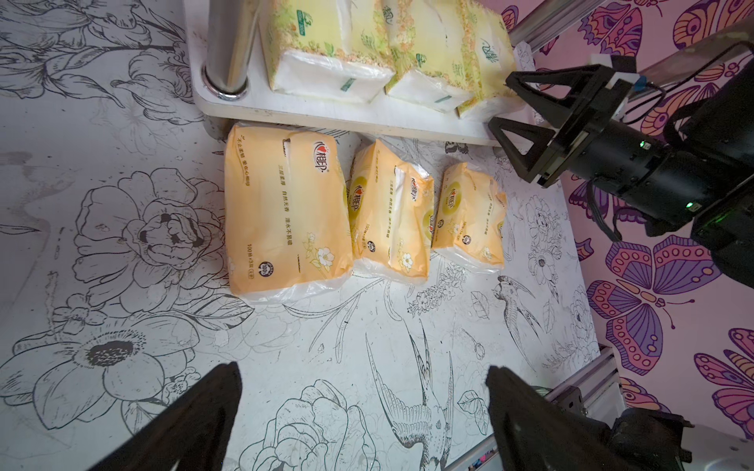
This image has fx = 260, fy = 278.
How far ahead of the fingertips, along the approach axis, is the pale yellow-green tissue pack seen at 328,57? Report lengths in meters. Counting only the direction the gripper points, the pale yellow-green tissue pack seen at 328,57 is ahead of the jaw tips by 0.156 meters.
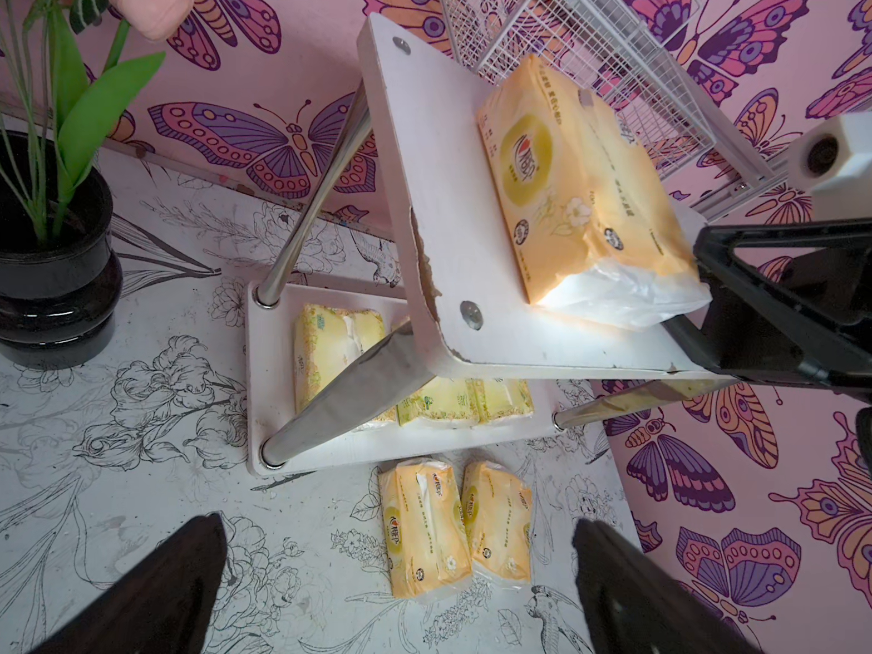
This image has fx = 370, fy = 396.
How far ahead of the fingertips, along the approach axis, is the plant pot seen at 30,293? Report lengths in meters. Counting only the direction the gripper points, the plant pot seen at 30,293 is ahead of the jaw tips by 0.170 meters.
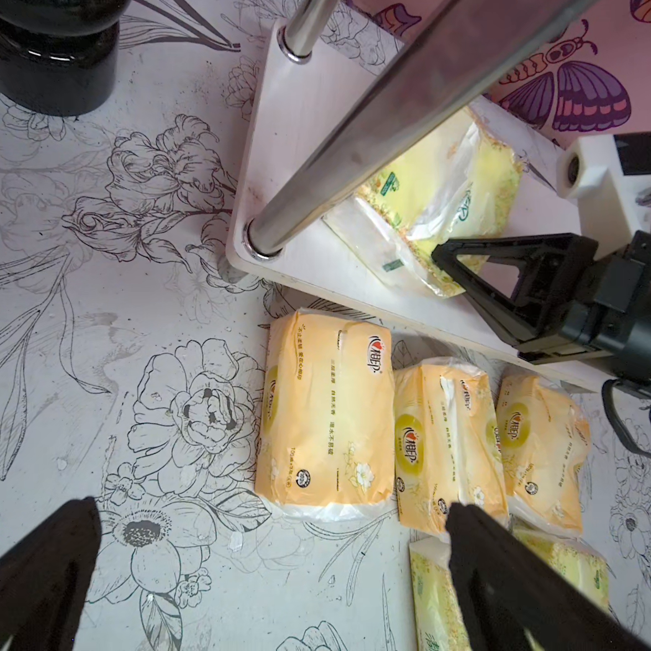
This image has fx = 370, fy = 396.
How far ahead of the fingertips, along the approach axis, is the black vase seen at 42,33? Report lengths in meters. Counting only the direction the gripper points, the black vase seen at 42,33 is ahead of the jaw tips by 0.186 meters.
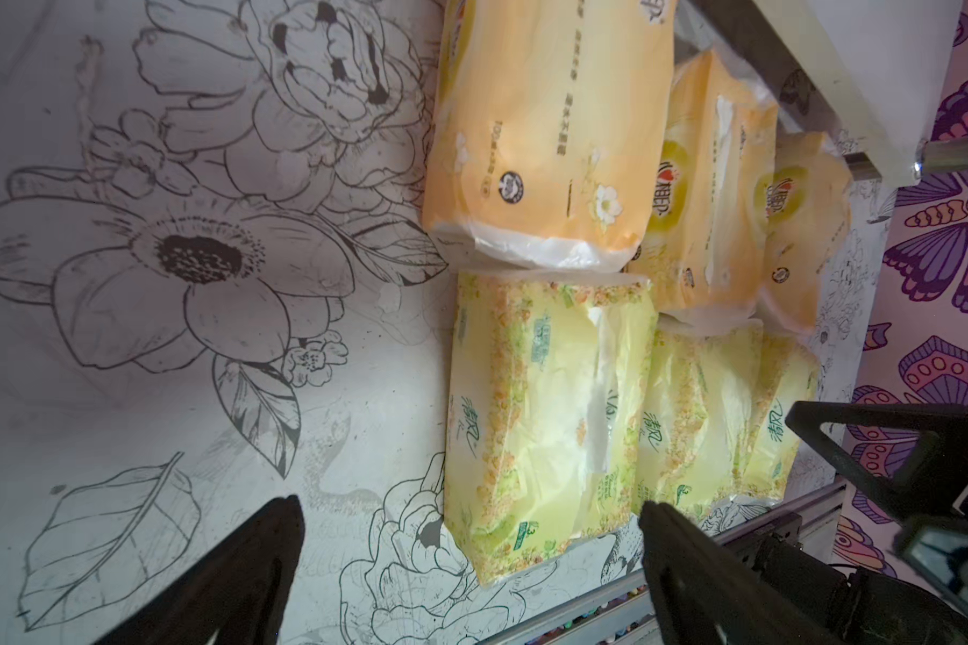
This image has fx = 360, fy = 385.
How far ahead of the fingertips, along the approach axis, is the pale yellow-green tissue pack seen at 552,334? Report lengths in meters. Counting only the direction the gripper points, the pale yellow-green tissue pack seen at 552,334 is ahead of the jaw tips by 0.066 meters.
